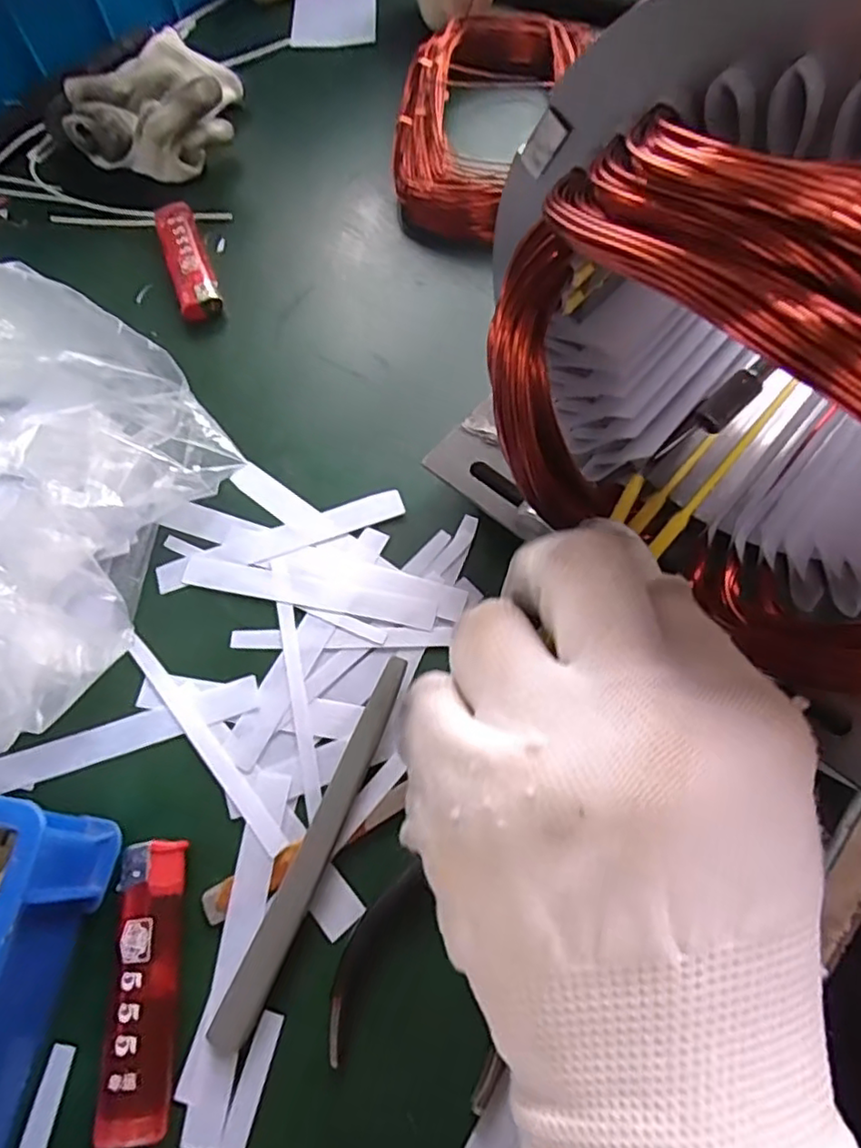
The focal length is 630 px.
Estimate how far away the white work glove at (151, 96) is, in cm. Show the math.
Edges: (62, 92), (244, 92)
Physical span ≈ 10.9 cm
Apparent span = 244 - 62 = 182 px
Depth = focal length * physical span / apparent span = 630 * 10.9 / 182 = 37.7 cm
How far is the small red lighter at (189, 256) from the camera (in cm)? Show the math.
Edges: (170, 203), (206, 322)
Physical span ≈ 6.7 cm
Apparent span = sqrt((206 - 170)^2 + (322 - 203)^2) = 124 px
Depth = focal length * physical span / apparent span = 630 * 6.7 / 124 = 34.0 cm
